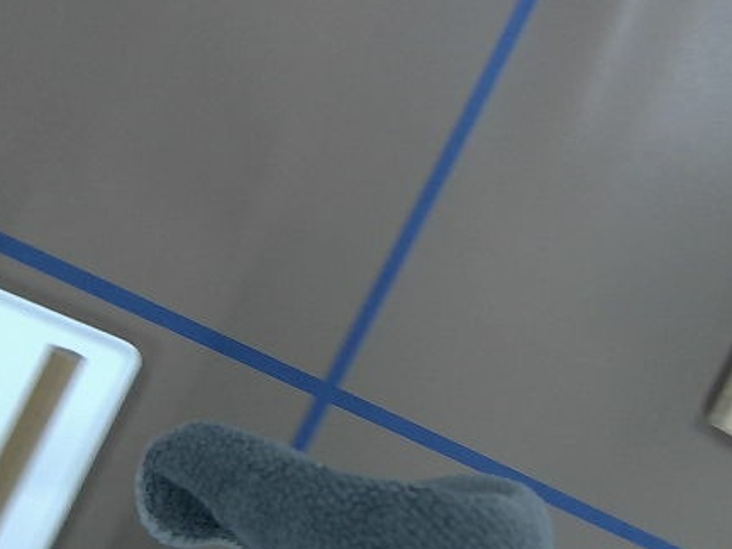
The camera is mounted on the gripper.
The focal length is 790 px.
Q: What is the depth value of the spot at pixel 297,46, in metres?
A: Around 0.443 m.
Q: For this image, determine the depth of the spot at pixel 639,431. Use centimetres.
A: That's 49.8 cm.
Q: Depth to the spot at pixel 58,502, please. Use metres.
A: Roughly 0.426 m from the viewpoint.
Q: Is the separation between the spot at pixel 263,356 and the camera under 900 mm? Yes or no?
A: yes
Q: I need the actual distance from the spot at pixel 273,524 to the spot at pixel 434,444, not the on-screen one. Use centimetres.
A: Estimated: 32.0 cm.
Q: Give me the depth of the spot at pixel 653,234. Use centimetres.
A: I'd say 49.3 cm.
